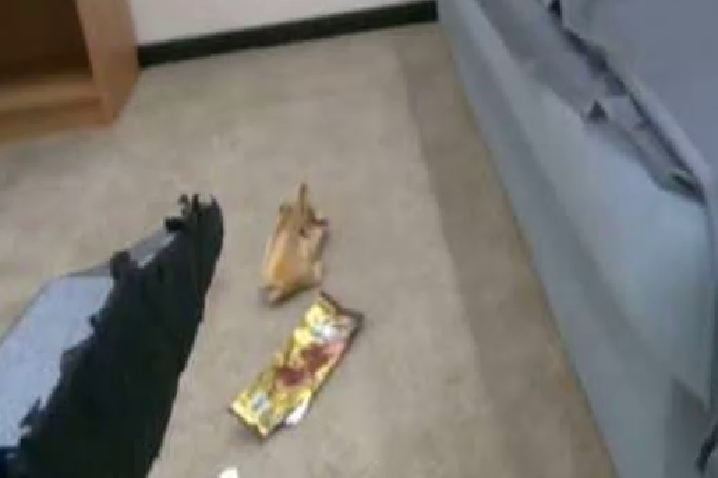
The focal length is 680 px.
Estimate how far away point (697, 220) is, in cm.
49.8
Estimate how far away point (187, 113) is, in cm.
157.1
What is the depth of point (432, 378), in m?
0.874
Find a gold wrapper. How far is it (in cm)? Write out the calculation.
Location: (303, 364)
Edge pixels: (251, 427), (346, 309)
Size in the image = √((346 - 251)² + (427 - 309)²) = 151 px
True size ≈ 19.7 cm
Distance = focal length × true size / size in the image = 680 × 19.7 / 151 = 88.7 cm
